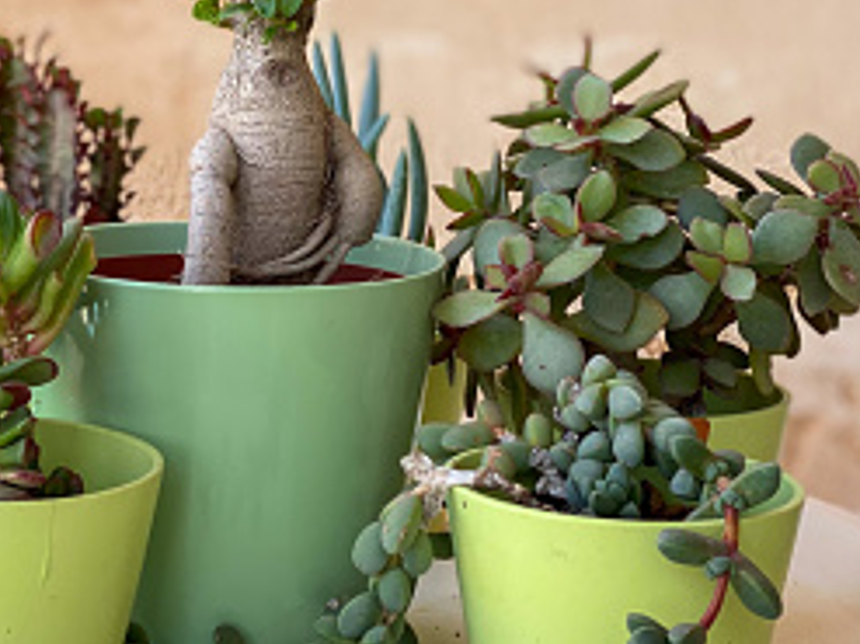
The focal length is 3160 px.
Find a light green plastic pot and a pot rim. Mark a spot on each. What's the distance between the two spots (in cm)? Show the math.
Light green plastic pot: at (252, 433), depth ~ 111.0 cm
Pot rim: at (269, 287), depth ~ 112.0 cm
Gap across the image ~ 5.2 cm
Depth gap = 112.0 - 111.0 = 1.0 cm
Total distance = sqrt(gap across the image**2 + depth gap**2) = sqrt(5.2**2 + 1.0**2) = 5.3 cm
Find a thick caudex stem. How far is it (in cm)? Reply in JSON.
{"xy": [273, 134], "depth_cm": 113.5}
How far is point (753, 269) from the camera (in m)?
1.149
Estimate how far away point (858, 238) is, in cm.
115.3
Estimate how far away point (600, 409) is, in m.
1.046
